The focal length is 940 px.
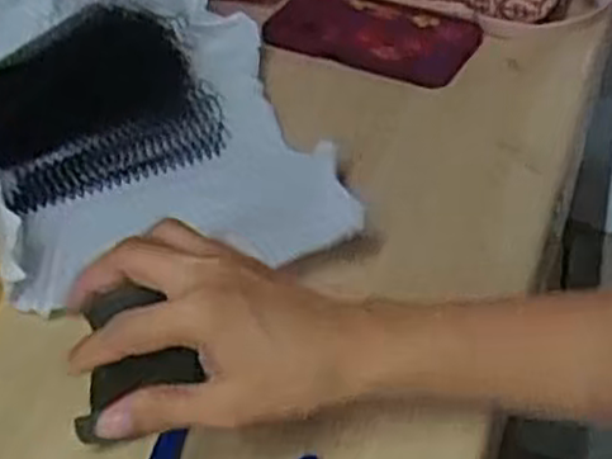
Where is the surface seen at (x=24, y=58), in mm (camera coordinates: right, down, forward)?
(-198, -121, 668)

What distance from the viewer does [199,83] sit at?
28.44 inches

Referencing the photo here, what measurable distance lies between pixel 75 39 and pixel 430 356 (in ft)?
1.252

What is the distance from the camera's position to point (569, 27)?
0.733 meters

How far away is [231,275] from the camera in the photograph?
0.439 metres

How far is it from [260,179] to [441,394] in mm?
239

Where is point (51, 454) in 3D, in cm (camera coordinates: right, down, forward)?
(-13.1, 11.6, 50.3)

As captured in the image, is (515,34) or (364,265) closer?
(364,265)

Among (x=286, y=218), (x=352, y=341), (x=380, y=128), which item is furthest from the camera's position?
(x=380, y=128)

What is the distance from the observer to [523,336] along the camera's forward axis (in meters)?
0.443

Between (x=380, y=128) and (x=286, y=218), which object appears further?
(x=380, y=128)

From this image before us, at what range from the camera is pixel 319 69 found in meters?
0.734

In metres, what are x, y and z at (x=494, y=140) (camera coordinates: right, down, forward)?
(0.132, -0.063, 0.652)

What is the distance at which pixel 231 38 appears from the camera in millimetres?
741

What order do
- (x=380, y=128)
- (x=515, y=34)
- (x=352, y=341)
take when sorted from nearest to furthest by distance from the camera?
(x=352, y=341) → (x=380, y=128) → (x=515, y=34)

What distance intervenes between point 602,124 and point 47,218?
58.5 centimetres

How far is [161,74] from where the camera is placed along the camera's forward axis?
0.710m

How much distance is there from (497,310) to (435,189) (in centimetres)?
17.0

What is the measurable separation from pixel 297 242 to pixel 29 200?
0.708 ft

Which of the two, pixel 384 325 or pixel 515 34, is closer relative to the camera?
pixel 384 325

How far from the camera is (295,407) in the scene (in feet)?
1.409

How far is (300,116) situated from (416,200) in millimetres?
120

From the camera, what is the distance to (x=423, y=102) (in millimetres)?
686
